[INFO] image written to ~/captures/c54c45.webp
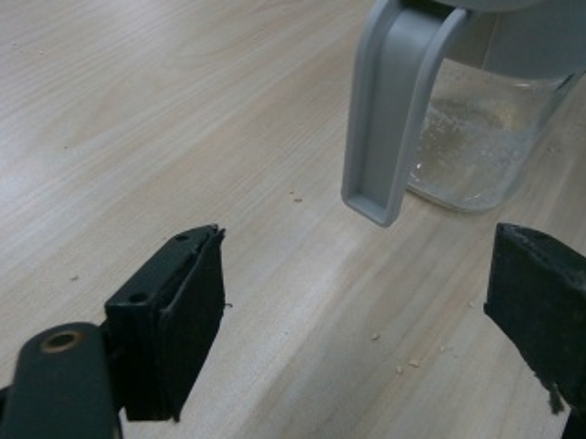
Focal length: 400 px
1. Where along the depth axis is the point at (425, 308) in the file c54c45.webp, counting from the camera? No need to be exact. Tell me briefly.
About 144 mm.
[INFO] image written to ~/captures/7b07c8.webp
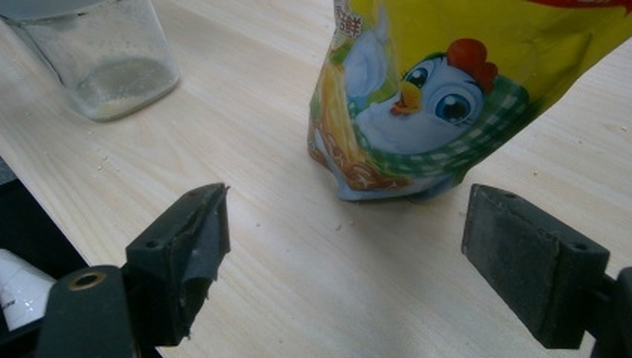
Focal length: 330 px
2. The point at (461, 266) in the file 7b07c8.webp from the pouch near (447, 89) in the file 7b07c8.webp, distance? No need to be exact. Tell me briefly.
Just about 85 mm.
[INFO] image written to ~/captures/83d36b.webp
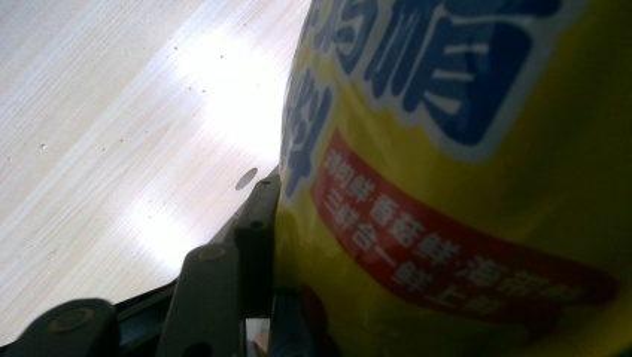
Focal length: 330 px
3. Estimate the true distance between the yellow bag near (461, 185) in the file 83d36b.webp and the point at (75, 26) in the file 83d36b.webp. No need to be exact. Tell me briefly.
Around 202 mm, point to point.
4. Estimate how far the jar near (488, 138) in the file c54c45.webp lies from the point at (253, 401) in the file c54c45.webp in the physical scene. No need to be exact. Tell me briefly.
Best guess: 120 mm.
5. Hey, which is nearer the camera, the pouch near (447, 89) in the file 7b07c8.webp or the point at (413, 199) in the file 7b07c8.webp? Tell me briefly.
Closer: the pouch near (447, 89) in the file 7b07c8.webp
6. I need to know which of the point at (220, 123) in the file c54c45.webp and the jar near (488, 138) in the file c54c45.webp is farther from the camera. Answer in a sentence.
The point at (220, 123) in the file c54c45.webp is more distant.
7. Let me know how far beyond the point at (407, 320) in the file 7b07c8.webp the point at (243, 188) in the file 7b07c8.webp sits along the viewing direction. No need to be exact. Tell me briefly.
43 mm.
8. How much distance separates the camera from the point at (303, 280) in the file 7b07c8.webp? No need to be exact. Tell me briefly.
Estimated at 142 mm.
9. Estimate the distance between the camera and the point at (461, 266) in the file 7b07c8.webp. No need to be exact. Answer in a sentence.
It's 144 mm away.
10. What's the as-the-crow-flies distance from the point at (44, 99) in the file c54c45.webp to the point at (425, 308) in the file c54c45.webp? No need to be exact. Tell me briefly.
Around 234 mm, point to point.
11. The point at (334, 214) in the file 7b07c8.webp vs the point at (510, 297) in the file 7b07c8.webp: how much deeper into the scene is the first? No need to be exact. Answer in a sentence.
It's 85 mm deeper.
